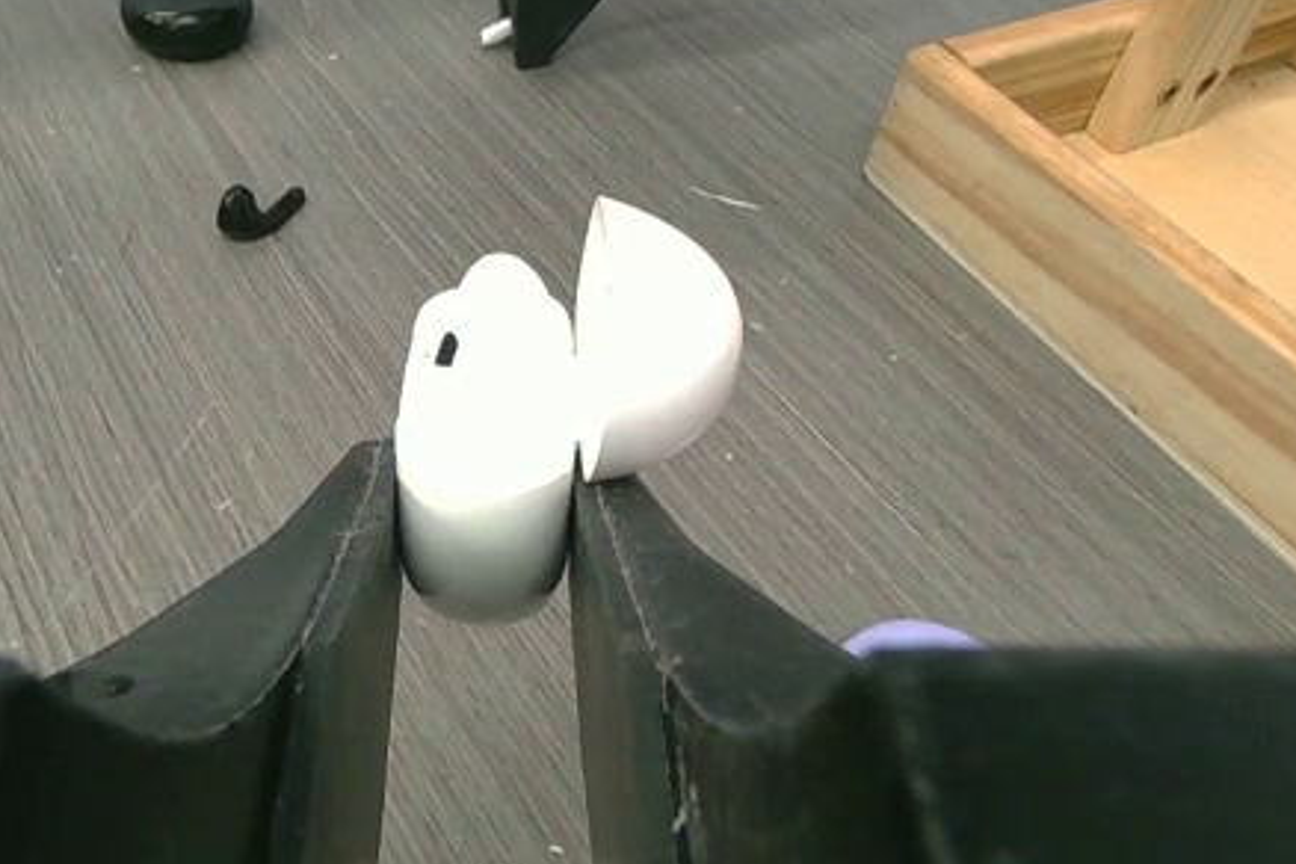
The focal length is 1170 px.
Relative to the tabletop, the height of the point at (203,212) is 0 mm.
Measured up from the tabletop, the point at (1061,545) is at 0 mm.
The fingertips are 130 mm off the tabletop.
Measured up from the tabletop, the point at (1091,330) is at 16 mm.
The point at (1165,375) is 21 mm above the tabletop.
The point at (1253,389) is 36 mm above the tabletop.
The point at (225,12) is 17 mm above the tabletop.
